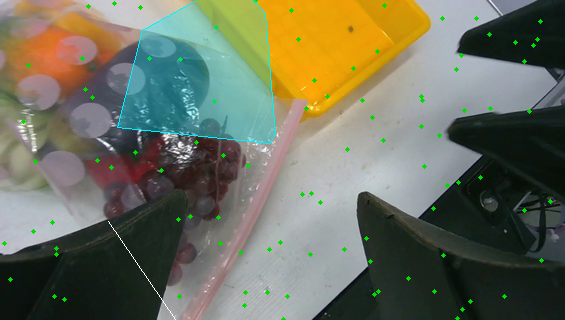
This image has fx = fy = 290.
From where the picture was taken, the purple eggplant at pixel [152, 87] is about 8.6 in away.
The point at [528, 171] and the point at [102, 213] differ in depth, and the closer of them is the point at [528, 171].
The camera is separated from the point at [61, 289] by 2.6 in.
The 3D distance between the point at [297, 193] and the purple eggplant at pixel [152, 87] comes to 8.1 in.
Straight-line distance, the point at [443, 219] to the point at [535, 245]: 6.0 in.
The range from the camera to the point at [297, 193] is 14.1 in.
